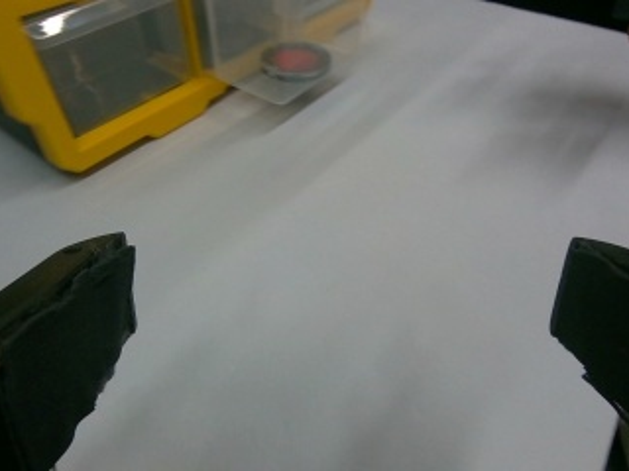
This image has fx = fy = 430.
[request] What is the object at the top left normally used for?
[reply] It is normally used for storing and sorting small items.
[request] Ranking the surface at 413,97 and the disc located at 297,59 by distance from the camera, which comes out farther?
[reply] surface at 413,97
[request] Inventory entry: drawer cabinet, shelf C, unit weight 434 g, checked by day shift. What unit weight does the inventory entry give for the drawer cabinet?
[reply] 434 g
[request] Give me the depth of the surface at 164,260. In cm, please. Digits only.
[reply] 25.4
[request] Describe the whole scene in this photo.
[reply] A yellow-framed unit with clear drawers stands on a pale, plain surface at the top left. One drawer is pulled out and holds a round item with a red centre and a dark rim. Two dark gripper fingers show at the left and right edges.
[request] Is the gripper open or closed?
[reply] It is open.
